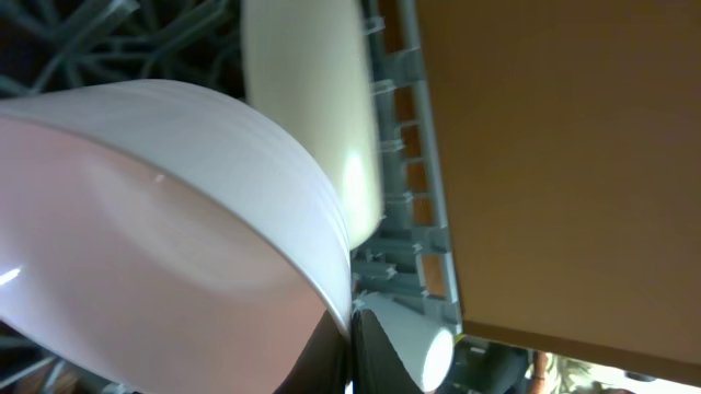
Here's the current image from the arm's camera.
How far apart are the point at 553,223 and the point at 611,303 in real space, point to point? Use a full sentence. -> A straight line from the point at 553,223 to the point at 611,303 would be 16.0 cm long.
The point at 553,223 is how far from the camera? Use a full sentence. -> The point at 553,223 is at a depth of 57.8 cm.
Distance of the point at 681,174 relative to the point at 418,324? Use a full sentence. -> Measured point to point, the point at 418,324 and the point at 681,174 are 42.0 cm apart.
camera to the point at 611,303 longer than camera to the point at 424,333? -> Yes
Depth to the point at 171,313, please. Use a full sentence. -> The range from the camera to the point at 171,313 is 14.4 cm.
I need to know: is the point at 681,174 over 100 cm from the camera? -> No
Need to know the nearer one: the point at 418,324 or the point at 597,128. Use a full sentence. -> Out of the point at 418,324 and the point at 597,128, closest to the camera is the point at 418,324.
